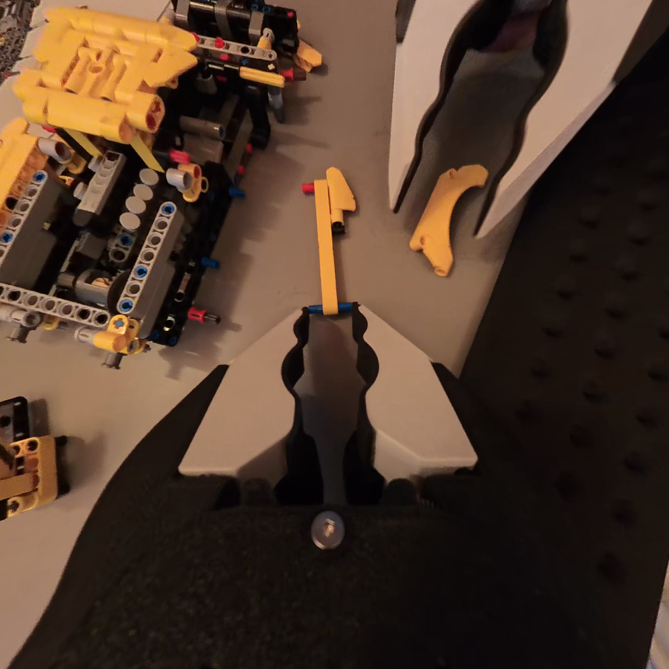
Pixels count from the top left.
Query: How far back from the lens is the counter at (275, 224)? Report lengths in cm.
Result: 17.4
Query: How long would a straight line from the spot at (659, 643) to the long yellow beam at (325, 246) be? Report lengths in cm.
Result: 25.7
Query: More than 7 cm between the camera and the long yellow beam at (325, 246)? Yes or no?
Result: Yes.
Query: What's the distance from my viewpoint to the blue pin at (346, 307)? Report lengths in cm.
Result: 15.5
